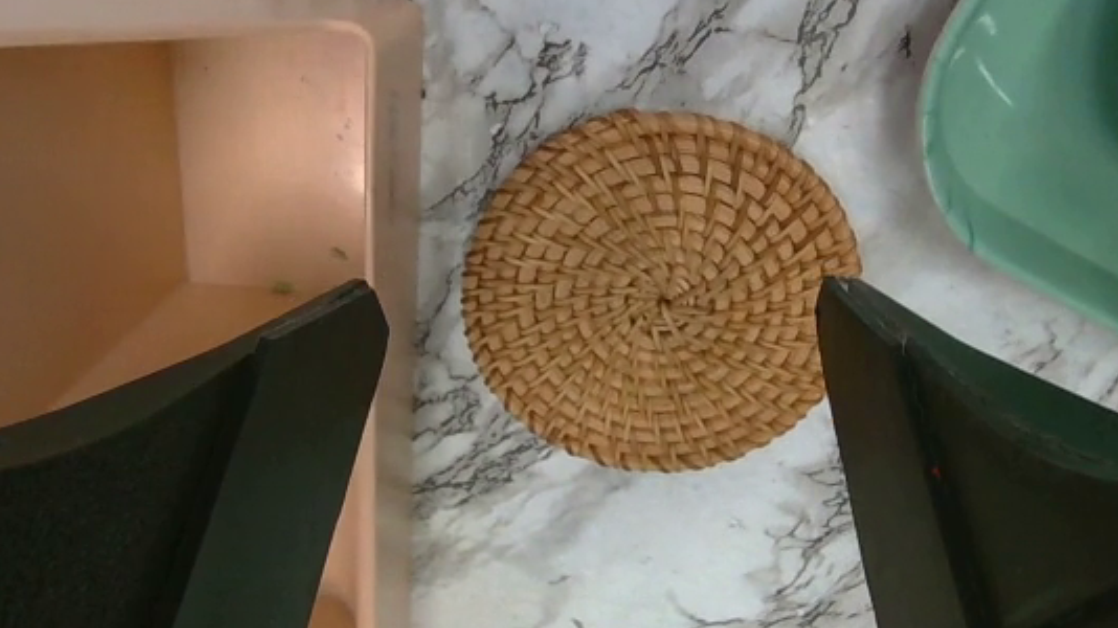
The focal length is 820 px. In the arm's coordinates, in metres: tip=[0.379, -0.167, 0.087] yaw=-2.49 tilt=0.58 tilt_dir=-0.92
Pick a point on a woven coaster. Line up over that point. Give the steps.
Woven coaster: at (652, 256)
Where the gripper would land: (607, 196)
Offset right in the picture ≈ 0.011 m
Offset up in the picture ≈ -0.017 m
Picture right, in the arm's axes = (cos(yaw), sin(yaw)) = (cos(-2.49), sin(-2.49)) = (-0.795, -0.606)
Picture up, in the arm's axes = (-sin(yaw), cos(yaw)) = (0.606, -0.795)
Move = offset right · picture right + offset up · picture up = 0.011 · (-0.795, -0.606) + (-0.017) · (0.606, -0.795) = (-0.019, 0.007) m
Goal = tip + move = (0.379, -0.167) + (-0.019, 0.007) = (0.360, -0.160) m
Distance to move = √((-0.019)² + 0.007²) = 0.02025 m
Lined up before the move (within 0.02 m)? 0.02025 ≥ 0.02, so no
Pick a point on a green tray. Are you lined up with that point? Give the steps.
Green tray: at (1037, 183)
Where the gripper would land: (607, 196)
Offset right in the picture ≈ 0.111 m
Offset up in the picture ≈ 0.002 m
Picture right, in the arm's axes = (cos(yaw), sin(yaw)) = (cos(-2.49), sin(-2.49)) = (-0.795, -0.606)
Picture up, in the arm's axes = (-sin(yaw), cos(yaw)) = (0.606, -0.795)
Move = offset right · picture right + offset up · picture up = 0.111 · (-0.795, -0.606) + 0.002 · (0.606, -0.795) = (-0.087, -0.069) m
Goal = tip + move = (0.379, -0.167) + (-0.087, -0.069) = (0.292, -0.236) m
Distance to move = √((-0.087)² + (-0.069)²) = 0.111 m
Lined up (within 0.02 m)? 0.111 ≥ 0.02, so no
